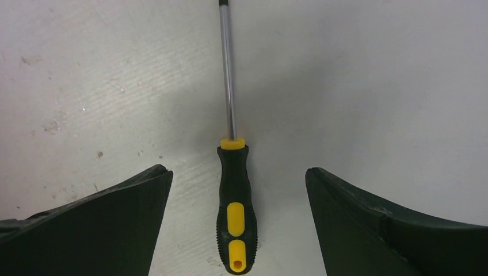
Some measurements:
The left/right gap between the gripper fingers and the thin metal shaft measures 0.2in to the left.
Right now, the screwdriver is 1.7in from the gripper tips.
The thin metal shaft lies ahead of the gripper tips, along the gripper axis, by 1.6in.
